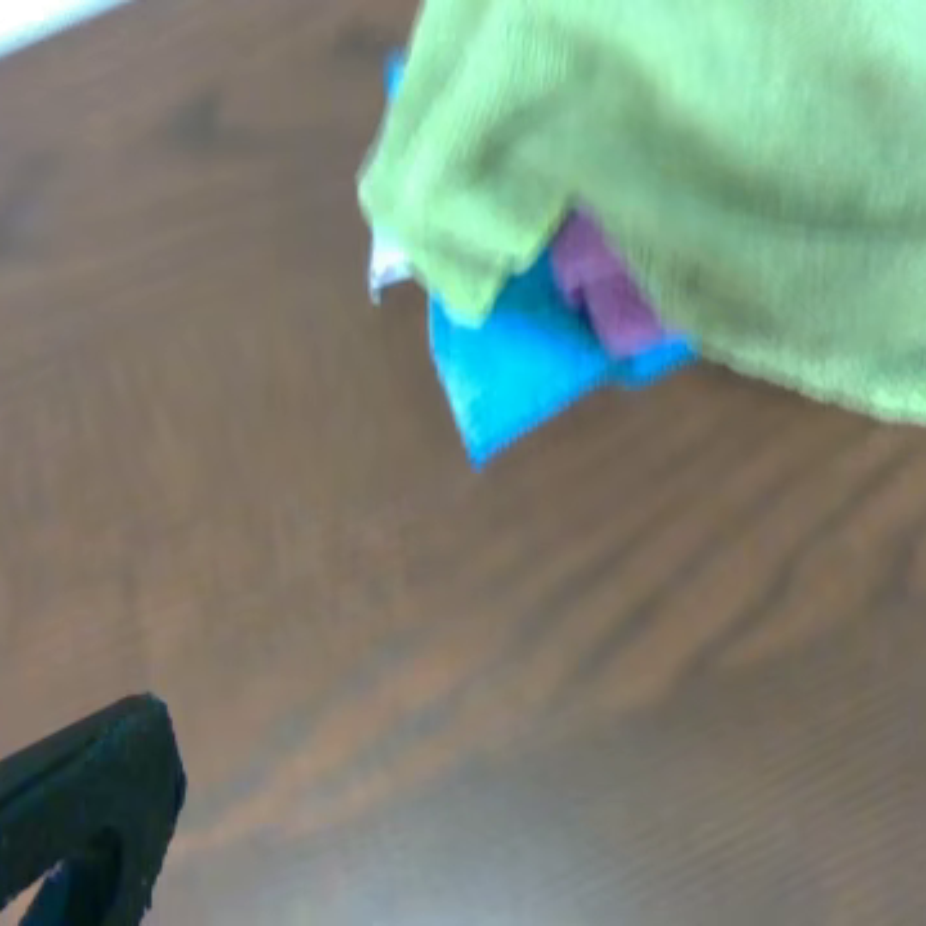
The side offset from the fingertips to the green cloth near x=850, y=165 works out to 0.07 m right.
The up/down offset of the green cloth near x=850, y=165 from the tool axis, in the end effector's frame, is 0.05 m up.
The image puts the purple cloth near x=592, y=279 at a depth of 0.26 m.
